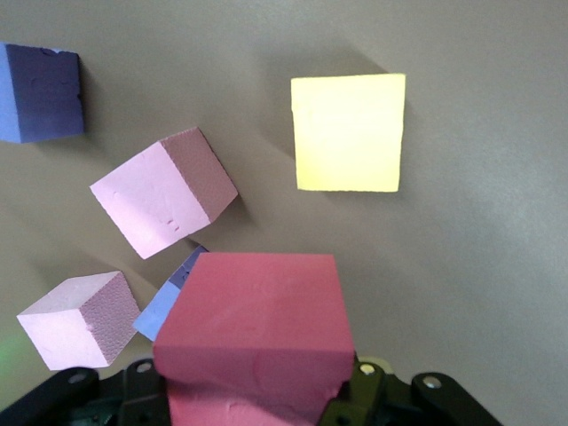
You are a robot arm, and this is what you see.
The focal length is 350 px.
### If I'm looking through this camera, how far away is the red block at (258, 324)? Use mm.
roughly 112 millimeters

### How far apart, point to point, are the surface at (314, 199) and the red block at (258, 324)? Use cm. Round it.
roughly 17 centimeters

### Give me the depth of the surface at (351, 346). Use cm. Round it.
roughly 11 centimeters

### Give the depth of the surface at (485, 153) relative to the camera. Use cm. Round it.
roughly 24 centimeters

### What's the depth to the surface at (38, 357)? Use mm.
roughly 386 millimeters

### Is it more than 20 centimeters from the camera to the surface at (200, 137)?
yes

